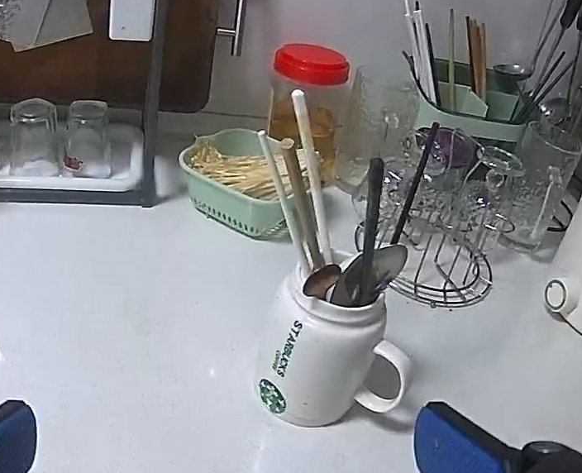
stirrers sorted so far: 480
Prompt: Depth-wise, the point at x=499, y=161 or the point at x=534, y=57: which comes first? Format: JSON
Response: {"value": "point at x=499, y=161"}

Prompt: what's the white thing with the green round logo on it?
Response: it's a starbucks mug with a handle.

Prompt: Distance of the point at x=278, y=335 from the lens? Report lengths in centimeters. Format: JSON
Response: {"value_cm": 45.5}

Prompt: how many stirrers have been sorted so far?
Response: 480 stirrers have been sorted so far.

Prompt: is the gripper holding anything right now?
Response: no, the gripper looks open and isn't holding anything.

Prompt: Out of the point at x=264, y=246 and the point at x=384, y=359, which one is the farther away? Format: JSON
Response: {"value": "point at x=264, y=246"}

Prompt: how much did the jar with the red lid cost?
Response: can't tell from the photo

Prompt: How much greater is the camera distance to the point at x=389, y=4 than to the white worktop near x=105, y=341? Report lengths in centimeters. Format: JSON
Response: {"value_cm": 24.6}

